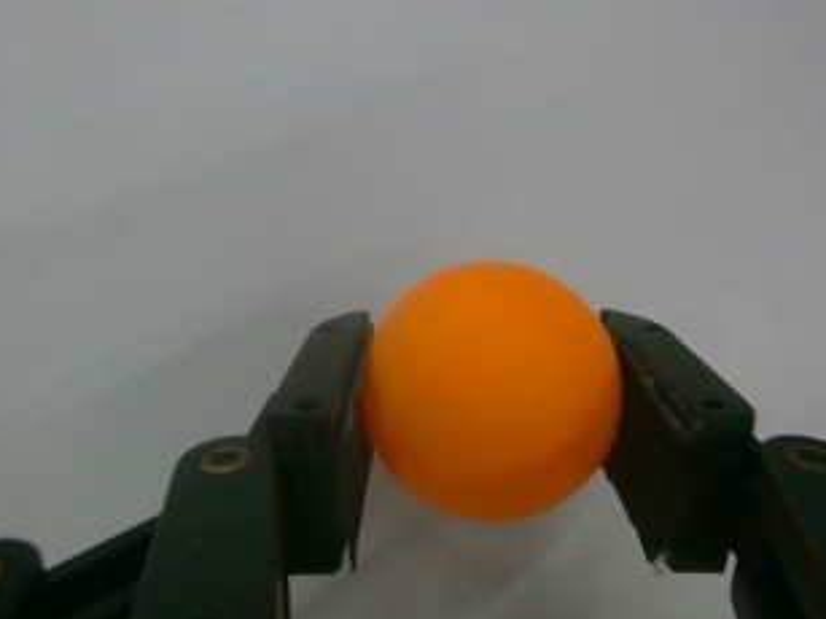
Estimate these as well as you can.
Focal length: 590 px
1. Set the gripper width for the orange ball: how wide is it?
(a) 1 cm (b) 2 cm (c) 6 cm (d) 3 cm
d
2. how far away is the orange ball from the camera in this shot
(a) 13 cm (b) 7 cm (c) 2 cm (d) 4 cm
b
